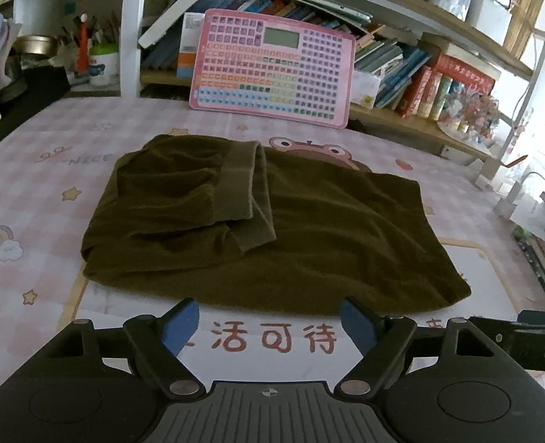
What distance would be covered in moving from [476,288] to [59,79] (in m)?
0.865

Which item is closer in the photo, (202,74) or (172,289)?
(172,289)

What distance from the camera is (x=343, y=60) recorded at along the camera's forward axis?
20.51 inches

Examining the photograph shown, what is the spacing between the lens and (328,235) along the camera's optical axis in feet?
0.935

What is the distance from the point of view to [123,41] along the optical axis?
0.439 meters

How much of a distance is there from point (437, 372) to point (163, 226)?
20.9cm

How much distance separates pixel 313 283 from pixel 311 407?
194 millimetres

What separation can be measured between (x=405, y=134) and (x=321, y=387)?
2.472ft

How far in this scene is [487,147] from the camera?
64.1cm

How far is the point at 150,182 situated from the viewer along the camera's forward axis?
0.782 ft

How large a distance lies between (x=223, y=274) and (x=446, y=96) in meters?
0.686

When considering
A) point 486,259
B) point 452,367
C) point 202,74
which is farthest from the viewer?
point 202,74

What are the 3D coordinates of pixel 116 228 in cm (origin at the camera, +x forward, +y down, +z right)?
(21.2, 0.5, -12.5)

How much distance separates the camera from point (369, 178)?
1.215ft

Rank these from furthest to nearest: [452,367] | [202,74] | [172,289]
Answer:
[202,74]
[172,289]
[452,367]

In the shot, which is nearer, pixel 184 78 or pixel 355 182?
pixel 355 182

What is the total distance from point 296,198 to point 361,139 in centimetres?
31.5

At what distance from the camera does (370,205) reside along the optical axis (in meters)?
0.355

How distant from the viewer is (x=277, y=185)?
1.053 feet

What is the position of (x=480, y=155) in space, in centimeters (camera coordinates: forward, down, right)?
(62.3, -18.1, 55.6)

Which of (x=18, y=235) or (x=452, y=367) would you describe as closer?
(x=452, y=367)

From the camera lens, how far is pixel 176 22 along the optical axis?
440 mm

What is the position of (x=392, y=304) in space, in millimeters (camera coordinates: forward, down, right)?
(245, 75, 110)
